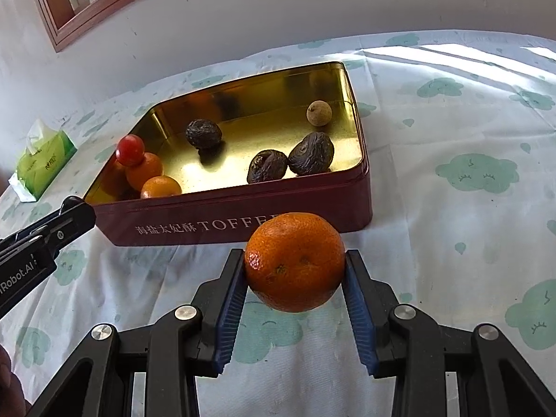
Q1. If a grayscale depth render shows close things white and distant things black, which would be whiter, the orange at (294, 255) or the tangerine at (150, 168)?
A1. The orange.

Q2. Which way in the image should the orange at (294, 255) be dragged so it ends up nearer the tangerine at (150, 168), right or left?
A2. Left.

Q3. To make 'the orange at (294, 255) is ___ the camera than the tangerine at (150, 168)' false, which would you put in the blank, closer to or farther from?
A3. Farther from.

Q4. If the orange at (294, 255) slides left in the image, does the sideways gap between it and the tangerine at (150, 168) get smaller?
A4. Yes.

